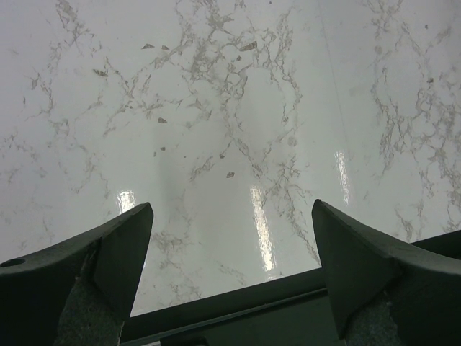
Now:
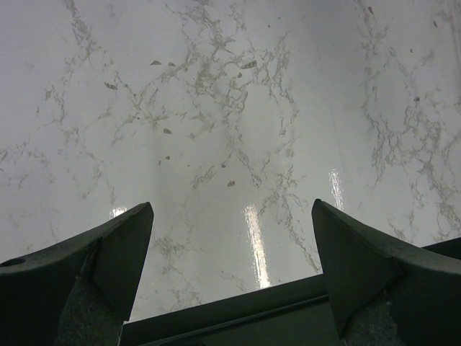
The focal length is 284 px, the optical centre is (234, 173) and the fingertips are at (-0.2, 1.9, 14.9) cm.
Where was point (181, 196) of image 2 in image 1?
[178, 189]
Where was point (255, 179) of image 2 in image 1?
[255, 170]
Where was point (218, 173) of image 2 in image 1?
[217, 164]
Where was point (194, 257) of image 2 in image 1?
[192, 251]
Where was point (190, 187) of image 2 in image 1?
[187, 179]
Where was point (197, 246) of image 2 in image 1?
[196, 241]
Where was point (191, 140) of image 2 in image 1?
[187, 129]
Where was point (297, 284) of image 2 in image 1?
[298, 278]
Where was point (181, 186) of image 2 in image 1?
[177, 178]
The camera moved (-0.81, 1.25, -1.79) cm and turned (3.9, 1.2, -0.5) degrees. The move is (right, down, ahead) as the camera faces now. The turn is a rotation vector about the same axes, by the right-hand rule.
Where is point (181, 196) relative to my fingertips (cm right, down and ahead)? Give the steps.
In image 1: (178, 189)
Lens distortion: small
Without the rotation = (178, 189) rotated by (-3.9, -1.2, 0.5) degrees = (171, 208)
Parallax in y = 208 - 196 = 12 px
Pixels from centre = 208 - 173 = 35 px
Depth = (focal length × move down - pixels from centre × move ahead) / parallax = (284 × 1.25 - 35 × (-1.79)) / 12 = (355 - (-62.65)) / 12 = 417.65 / 12 = 34.8 cm
Right of the camera = (x - centre x) × depth / focal length = (181 - 234) × 34.8 / 284 = -6.5 cm
Down from the camera = (y - centre y) × depth / focal length = (196 - 173) × 34.8 / 284 = 2.8 cm
Offset = (right, down, depth) - fingertips = (-6.5, 2.8, 34.8) - (-0.2, 1.9, 14.9) = (-6.3, 0.9, 19.9) cm
Would the fingertips close on that exact spot? no
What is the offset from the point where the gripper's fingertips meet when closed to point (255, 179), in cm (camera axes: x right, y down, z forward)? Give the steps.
In image 1: (255, 170)
Lens distortion: small
Without the rotation = (255, 170) rotated by (-3.9, -1.2, 0.5) degrees = (249, 189)
Parallax in y = 189 - 179 = 10 px
Pixels from centre = 189 - 173 = 16 px
Depth = (focal length × move down - pixels from centre × move ahead) / parallax = (284 × 1.25 - 16 × (-1.79)) / 10 = (355 - (-28.64)) / 10 = 383.64 / 10 = 38.4 cm
Right of the camera = (x - centre x) × depth / focal length = (255 - 234) × 38.4 / 284 = 2.8 cm
Down from the camera = (y - centre y) × depth / focal length = (179 - 173) × 38.4 / 284 = 0.8 cm
Offset = (right, down, depth) - fingertips = (2.8, 0.8, 38.4) - (-0.2, 1.9, 14.9) = (3.0, -1.1, 23.5) cm
Would the fingertips close on that exact spot? no
